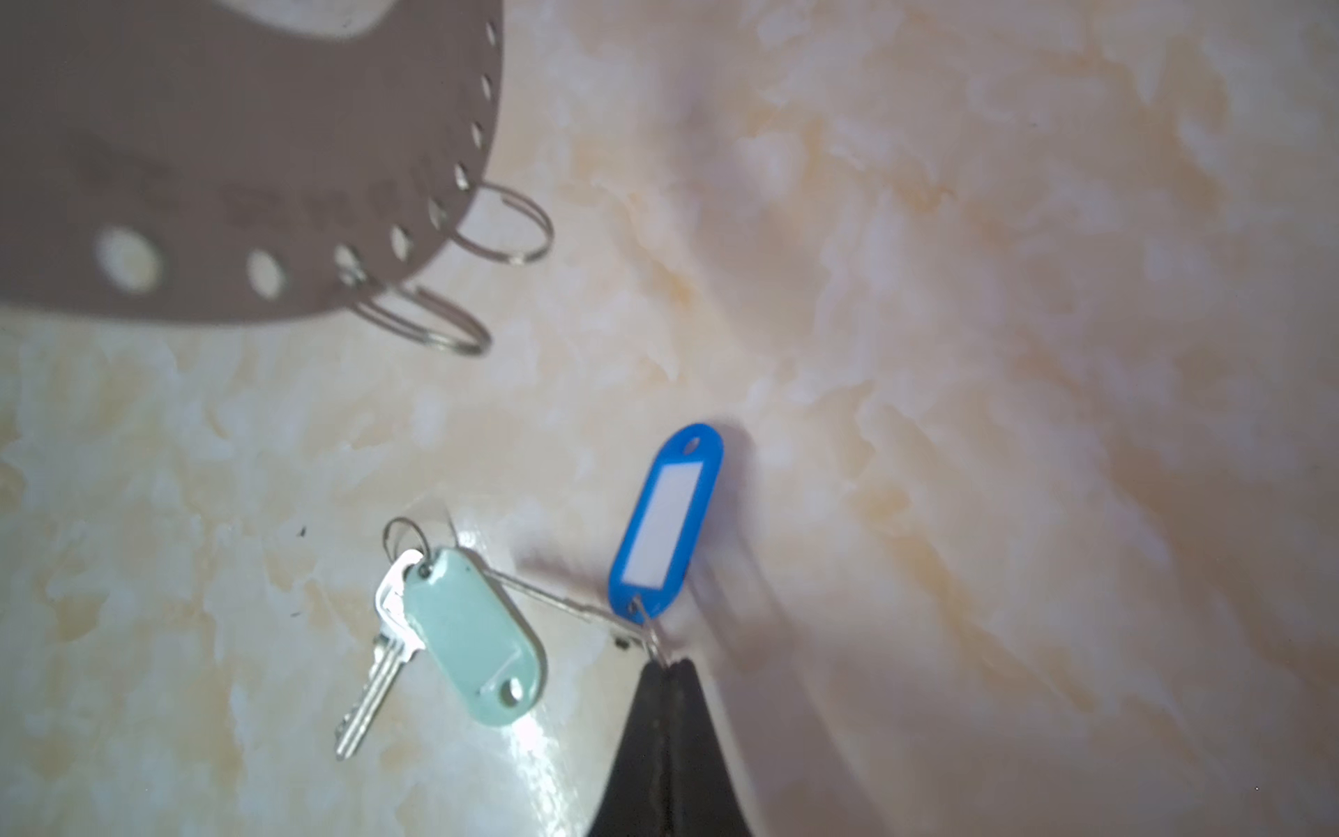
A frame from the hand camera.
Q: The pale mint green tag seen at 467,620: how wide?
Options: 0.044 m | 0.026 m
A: 0.026 m
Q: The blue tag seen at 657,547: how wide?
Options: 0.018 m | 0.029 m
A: 0.018 m
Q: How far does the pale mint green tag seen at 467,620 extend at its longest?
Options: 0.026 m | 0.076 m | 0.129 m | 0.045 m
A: 0.045 m
